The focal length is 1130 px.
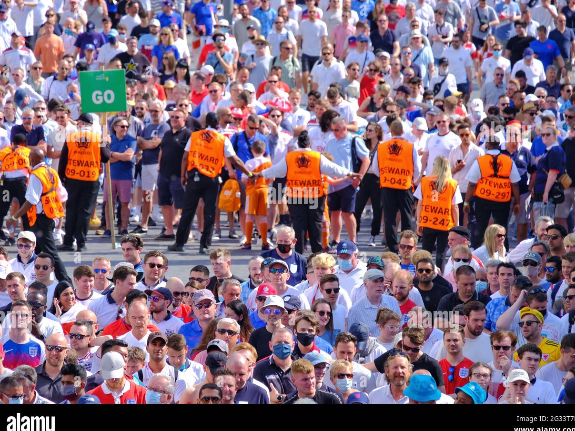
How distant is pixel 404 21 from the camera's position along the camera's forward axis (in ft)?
68.0

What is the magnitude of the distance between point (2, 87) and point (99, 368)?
859 cm

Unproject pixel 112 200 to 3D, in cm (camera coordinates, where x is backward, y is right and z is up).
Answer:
(-1519, -236, 20)

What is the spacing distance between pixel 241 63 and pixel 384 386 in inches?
441

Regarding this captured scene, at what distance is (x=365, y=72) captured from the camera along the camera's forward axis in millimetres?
18657

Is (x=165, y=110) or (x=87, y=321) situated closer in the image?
(x=87, y=321)

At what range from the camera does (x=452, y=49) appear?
1985 cm

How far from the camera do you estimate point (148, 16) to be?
20.3 metres

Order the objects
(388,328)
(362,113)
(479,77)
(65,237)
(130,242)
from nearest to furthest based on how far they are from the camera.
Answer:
(388,328) → (130,242) → (65,237) → (362,113) → (479,77)

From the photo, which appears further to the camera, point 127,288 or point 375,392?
point 127,288

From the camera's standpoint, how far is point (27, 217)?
1298 cm

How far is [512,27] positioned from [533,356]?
14.4m

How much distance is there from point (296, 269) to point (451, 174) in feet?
9.73

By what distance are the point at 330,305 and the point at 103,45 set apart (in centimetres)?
1113

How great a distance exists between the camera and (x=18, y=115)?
16.8 m

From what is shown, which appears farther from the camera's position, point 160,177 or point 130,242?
point 160,177

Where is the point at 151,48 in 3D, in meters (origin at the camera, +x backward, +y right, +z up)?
(-19.16, -2.31, 2.83)

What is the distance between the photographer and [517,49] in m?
20.0

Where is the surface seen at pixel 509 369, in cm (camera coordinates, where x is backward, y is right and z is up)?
(-852, 168, -116)

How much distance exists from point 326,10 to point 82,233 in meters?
8.86

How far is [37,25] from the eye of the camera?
69.8 feet

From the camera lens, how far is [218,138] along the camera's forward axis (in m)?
14.2

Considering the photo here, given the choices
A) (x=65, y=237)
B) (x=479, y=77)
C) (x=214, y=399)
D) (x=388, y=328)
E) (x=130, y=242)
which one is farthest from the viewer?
(x=479, y=77)
